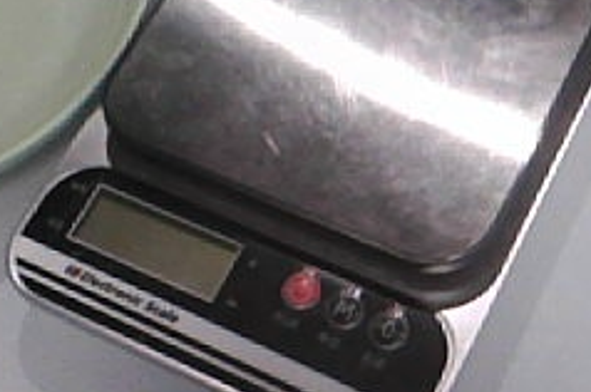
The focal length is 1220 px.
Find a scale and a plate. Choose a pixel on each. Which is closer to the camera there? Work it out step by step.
Scale: at (286, 212), depth: about 37.5 cm
Plate: at (38, 8), depth: about 45.9 cm
Compare the depths: 37.5 < 45.9
Closer to the camera: scale
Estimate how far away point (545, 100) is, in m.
0.372
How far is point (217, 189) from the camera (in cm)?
38.4
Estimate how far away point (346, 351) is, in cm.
35.5
